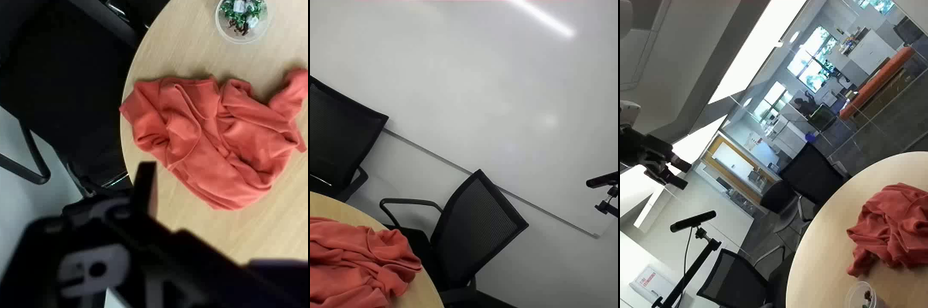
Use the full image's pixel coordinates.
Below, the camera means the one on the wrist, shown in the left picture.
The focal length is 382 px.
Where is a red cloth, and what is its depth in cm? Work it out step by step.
Pixel: (215, 137)
Edge pixels: (139, 148), (301, 137)
Size in pixels = √((301 - 139)² + (148 - 137)²) = 162 px
Actual size ≈ 34.6 cm
Depth = focal length × actual size / size in pixels = 382 × 34.6 / 162 = 81.6 cm
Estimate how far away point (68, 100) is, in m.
1.163
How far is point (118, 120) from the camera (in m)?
1.172
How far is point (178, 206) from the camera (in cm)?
96.2
